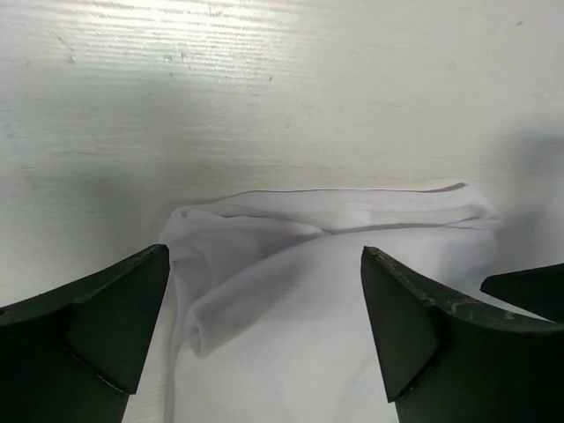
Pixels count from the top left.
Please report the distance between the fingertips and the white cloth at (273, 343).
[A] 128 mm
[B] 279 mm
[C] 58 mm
[A]
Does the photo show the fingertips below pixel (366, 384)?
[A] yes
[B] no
[B]
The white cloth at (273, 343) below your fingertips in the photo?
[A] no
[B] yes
[B]
